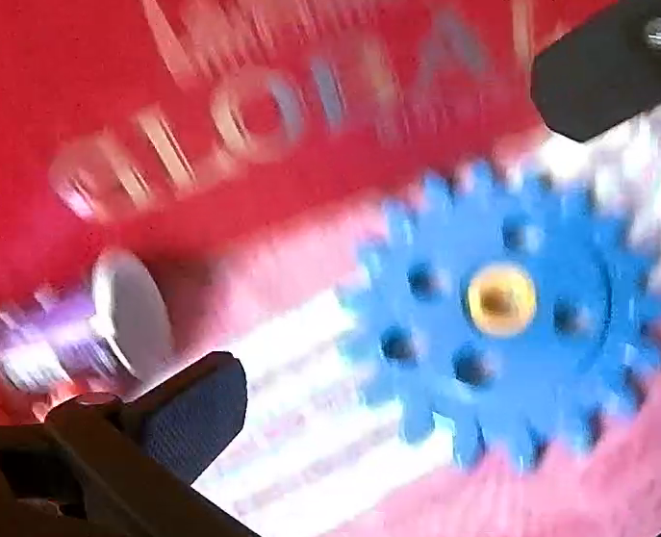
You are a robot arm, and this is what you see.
[request] Camera-to-pixel x=623, y=87 range (m)?
[reply] 0.096 meters
[request] How far back from the lens is pixel x=394, y=351 (m)?
[reply] 0.260 meters
[request] Is the gap between the camera and pixel x=129, y=242 smaller than 0.4 meters? (yes/no)
[reply] yes
[request] Out of pixel x=654, y=63 and pixel x=403, y=370, which is closer in?
[reply] pixel x=654, y=63
[request] Which one is farther, camera-wise: pixel x=420, y=0 or pixel x=590, y=74?
[reply] pixel x=420, y=0
[request] how far away is pixel x=420, y=0 from pixel x=590, y=74
Measure in m.
[reply] 0.126 meters
[request] So how far is pixel x=623, y=87 from pixel x=654, y=63 (m)?
[reply] 0.010 meters
